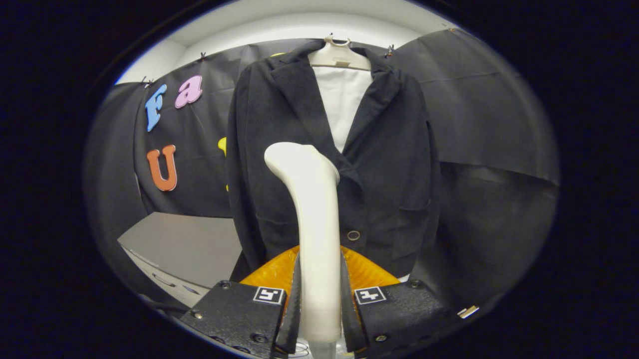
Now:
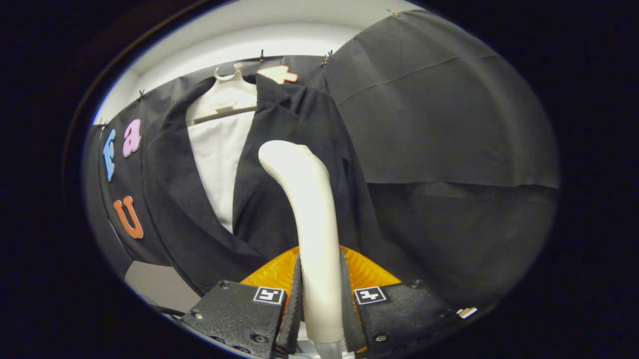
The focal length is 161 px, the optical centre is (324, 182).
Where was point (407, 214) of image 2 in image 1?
[452, 194]
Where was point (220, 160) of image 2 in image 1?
[343, 95]
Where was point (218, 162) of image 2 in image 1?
[341, 95]
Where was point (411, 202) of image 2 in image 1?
[458, 182]
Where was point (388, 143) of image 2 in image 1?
[446, 128]
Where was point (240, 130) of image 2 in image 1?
[361, 79]
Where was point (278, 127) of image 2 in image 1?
[391, 85]
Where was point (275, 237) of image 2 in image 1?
[379, 164]
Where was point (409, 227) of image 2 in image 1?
[452, 207]
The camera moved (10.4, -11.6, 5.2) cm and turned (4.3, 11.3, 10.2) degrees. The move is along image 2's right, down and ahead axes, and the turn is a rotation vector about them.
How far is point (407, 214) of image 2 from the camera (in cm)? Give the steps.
Match in image 1: (452, 194)
Lens distortion: too large to triangulate
Depth ~ 49.3 cm
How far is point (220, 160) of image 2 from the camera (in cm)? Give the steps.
Match in image 1: (343, 95)
Lens distortion: too large to triangulate
Depth ~ 19.1 cm
